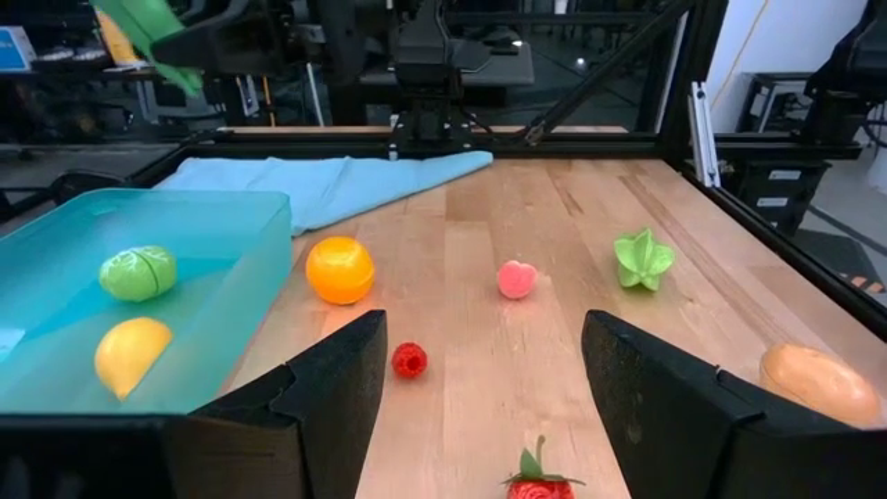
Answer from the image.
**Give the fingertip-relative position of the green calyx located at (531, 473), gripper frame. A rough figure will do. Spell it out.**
Right by three centimetres, then down by twelve centimetres, then forward by seven centimetres.

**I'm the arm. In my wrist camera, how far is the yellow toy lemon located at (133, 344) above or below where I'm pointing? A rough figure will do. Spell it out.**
Down by nine centimetres.

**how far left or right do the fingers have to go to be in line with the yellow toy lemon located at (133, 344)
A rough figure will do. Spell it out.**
Left by twenty centimetres.

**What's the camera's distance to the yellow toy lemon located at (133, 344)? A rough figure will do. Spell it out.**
Twenty-seven centimetres.

